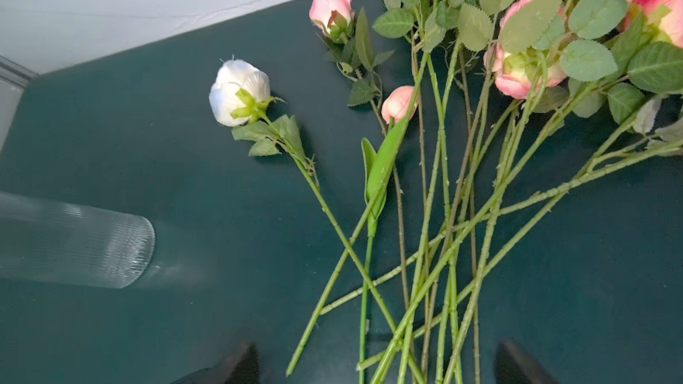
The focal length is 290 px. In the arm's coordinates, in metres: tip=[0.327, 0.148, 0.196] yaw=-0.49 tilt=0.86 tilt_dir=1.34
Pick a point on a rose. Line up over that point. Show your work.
Rose: at (240, 89)
Spot straight below the gripper: (429, 325)
Offset right in the image ~ -0.201 m
Offset up in the image ~ 0.239 m
Image right, in the arm's axes = (cos(yaw), sin(yaw)) = (cos(-0.49), sin(-0.49)) = (0.882, -0.471)
Image up, in the arm's axes = (-sin(yaw), cos(yaw)) = (0.471, 0.882)
Move = offset right * image right + offset up * image up = -0.201 * (0.882, -0.471) + 0.239 * (0.471, 0.882) = (-0.065, 0.305) m
New position = tip + move = (0.327, 0.148) + (-0.065, 0.305) = (0.262, 0.453) m
Length of the move = sqrt((-0.065)**2 + 0.305**2) = 0.312 m
Lined up to begin with (within 0.02 m)? 0.312 >= 0.02, so no
